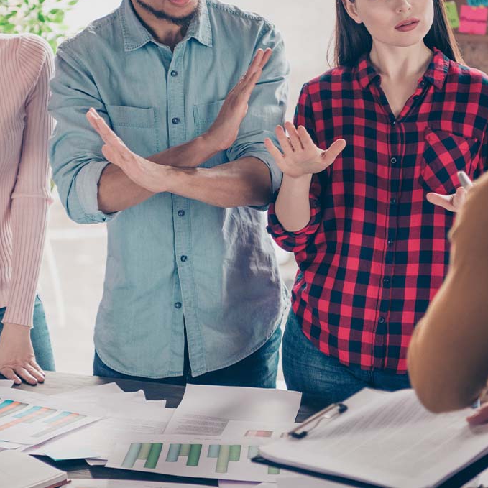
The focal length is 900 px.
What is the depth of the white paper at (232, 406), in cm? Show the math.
Edges: (175, 410), (299, 410)
Actual size ~ 21.4 cm
Size in pixels = 299 - 175 = 124 px
Depth = focal length * actual size / size in pixels = 900 * 21.4 / 124 = 155.3 cm
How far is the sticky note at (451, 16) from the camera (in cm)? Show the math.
Edges: (449, 0), (456, 29)
Actual size ~ 10.6 cm
Size in pixels = sqrt((456 - 449)**2 + (29 - 0)**2) = 30 px
Depth = focal length * actual size / size in pixels = 900 * 10.6 / 30 = 318.0 cm
